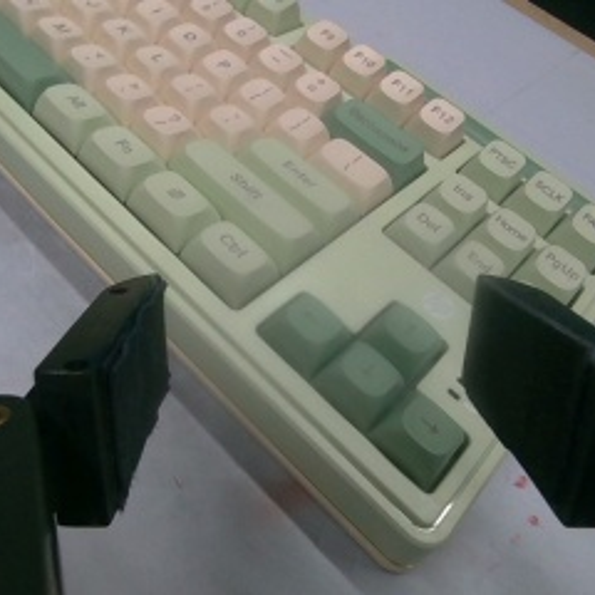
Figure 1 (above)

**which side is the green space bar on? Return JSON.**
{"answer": "left"}

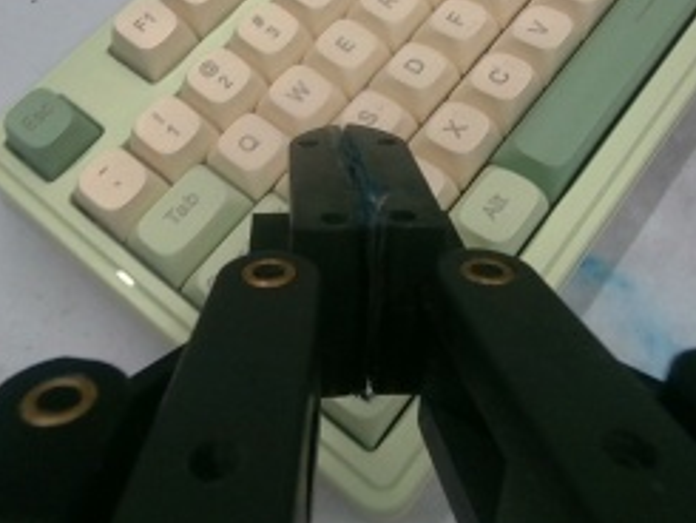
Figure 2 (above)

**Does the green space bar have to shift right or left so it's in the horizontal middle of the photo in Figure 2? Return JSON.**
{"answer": "left"}

